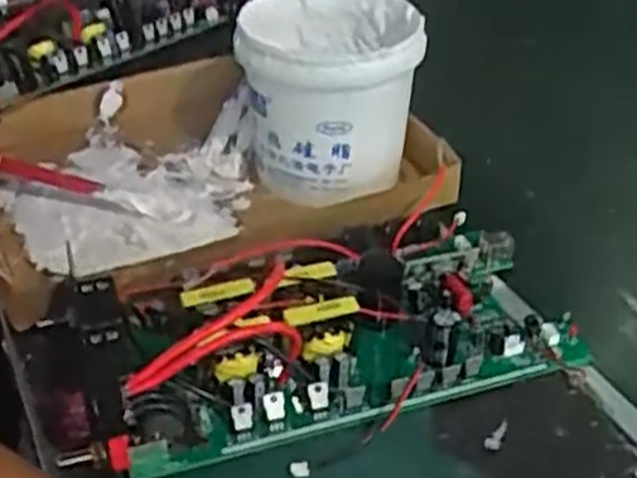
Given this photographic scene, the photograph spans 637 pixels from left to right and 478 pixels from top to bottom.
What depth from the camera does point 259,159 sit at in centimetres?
60.8

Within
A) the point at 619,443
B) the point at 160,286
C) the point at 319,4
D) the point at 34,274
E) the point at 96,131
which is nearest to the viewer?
the point at 619,443

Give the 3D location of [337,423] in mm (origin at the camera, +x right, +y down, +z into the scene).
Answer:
(10, 95, 447)

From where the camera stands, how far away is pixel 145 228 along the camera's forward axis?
0.57 meters

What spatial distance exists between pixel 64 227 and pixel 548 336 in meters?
0.33

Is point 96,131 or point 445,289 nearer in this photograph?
point 445,289

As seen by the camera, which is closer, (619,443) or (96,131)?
(619,443)

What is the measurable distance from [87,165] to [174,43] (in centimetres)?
14.9

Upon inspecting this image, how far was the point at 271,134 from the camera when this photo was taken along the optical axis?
57.8cm

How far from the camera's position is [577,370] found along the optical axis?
1.570 ft

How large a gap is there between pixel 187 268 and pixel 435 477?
188 mm

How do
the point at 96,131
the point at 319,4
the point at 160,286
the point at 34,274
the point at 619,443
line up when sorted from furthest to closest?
the point at 96,131 → the point at 319,4 → the point at 34,274 → the point at 160,286 → the point at 619,443

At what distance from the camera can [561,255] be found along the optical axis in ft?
4.39

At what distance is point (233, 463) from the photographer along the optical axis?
1.412 feet

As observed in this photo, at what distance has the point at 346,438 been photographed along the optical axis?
1.460ft

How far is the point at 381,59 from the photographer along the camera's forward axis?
21.17 inches

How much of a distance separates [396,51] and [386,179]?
11.0cm

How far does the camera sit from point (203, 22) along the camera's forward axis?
2.435ft

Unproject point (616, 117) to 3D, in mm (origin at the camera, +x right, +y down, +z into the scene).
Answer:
(364, -148, 1050)

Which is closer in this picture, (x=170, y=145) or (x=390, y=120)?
(x=390, y=120)

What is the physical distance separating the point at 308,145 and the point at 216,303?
0.14m

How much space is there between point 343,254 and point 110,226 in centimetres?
16.6

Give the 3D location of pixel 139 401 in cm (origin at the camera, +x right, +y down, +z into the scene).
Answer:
(-8.4, 7.6, 40.6)
